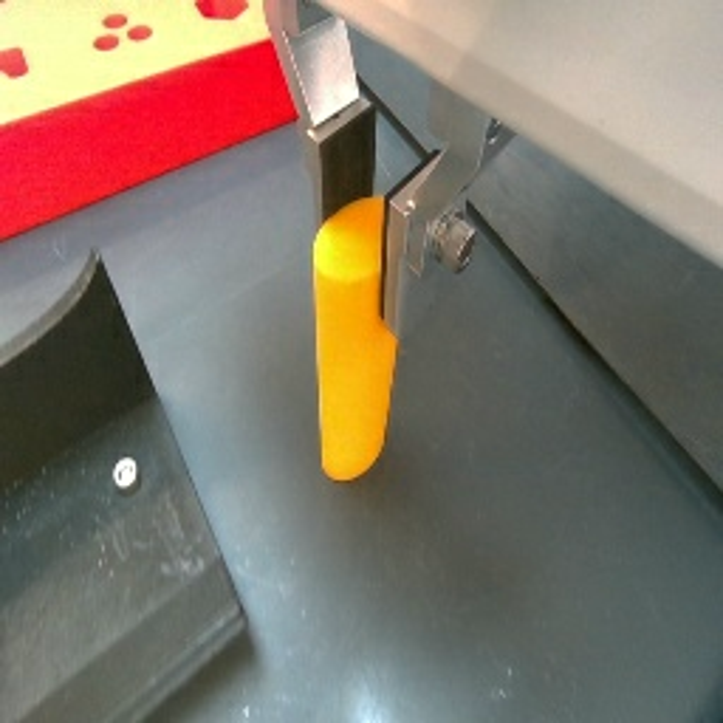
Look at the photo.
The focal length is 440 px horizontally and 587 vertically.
**Question:** how far away is the surface at [46, 162] from the camera in this shot
(A) 5.0 inches
(B) 9.7 inches
(C) 2.6 inches
**Answer:** B

**Question:** distance from camera to the surface at [602, 261]?
(A) 9.4 inches
(B) 6.5 inches
(C) 4.5 inches
(D) 13.6 inches
**Answer:** A

**Question:** Distance of the surface at [453, 583] from the lens?
(A) 29.1 inches
(B) 18.5 inches
(C) 11.7 inches
(D) 7.5 inches
**Answer:** D

**Question:** Now determine: the surface at [569, 591] or the surface at [365, 264], which is farther from the camera?
(A) the surface at [365, 264]
(B) the surface at [569, 591]
**Answer:** B

**Question:** Straight-line distance, the surface at [602, 261] to the surface at [165, 306]?
(A) 42.4 inches
(B) 20.1 inches
(C) 9.5 inches
**Answer:** C

